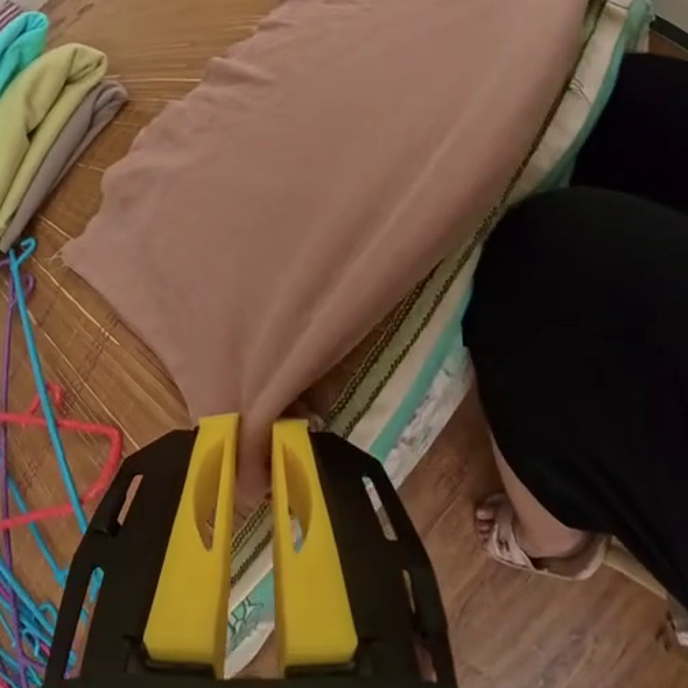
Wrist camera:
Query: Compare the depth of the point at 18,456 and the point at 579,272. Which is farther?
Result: point at 18,456
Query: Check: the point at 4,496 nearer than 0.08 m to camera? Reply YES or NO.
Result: NO
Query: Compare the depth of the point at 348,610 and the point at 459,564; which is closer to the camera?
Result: point at 348,610
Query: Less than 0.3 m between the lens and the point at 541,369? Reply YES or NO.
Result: YES
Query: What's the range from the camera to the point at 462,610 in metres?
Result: 0.538
